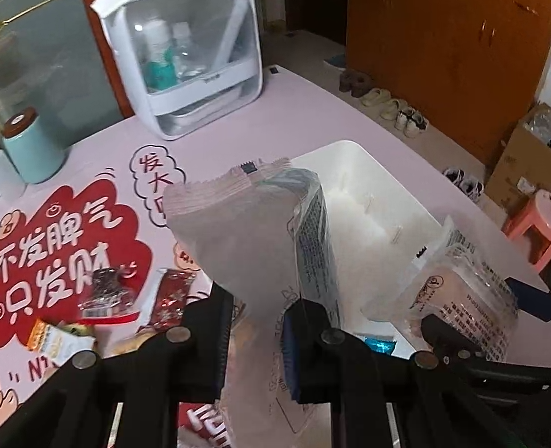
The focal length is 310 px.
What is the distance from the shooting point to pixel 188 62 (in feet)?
1.55

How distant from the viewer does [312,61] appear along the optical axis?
2.34m

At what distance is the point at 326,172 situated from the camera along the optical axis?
16.64 inches

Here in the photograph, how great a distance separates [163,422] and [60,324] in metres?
0.40

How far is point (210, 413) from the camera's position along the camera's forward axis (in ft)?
0.92

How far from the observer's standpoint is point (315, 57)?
2.39m

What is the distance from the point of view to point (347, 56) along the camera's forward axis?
202.2cm

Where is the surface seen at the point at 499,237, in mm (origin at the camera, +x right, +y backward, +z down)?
(355, -393, 29)

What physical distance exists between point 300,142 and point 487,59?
1447mm

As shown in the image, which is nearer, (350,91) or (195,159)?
(195,159)

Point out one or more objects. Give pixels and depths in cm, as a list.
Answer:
- white bin [377,206]: 40.5 cm
- grey packet [252,256]: 10.2 cm

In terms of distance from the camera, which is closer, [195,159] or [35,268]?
[35,268]

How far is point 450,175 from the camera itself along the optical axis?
1.40 m

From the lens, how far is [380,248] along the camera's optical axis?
1.302 ft

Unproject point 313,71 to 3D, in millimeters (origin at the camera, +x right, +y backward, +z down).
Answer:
(318, -2211, -1191)

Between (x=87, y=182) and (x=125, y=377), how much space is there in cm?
54.3

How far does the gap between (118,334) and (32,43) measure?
1.926ft

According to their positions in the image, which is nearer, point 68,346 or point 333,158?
point 68,346
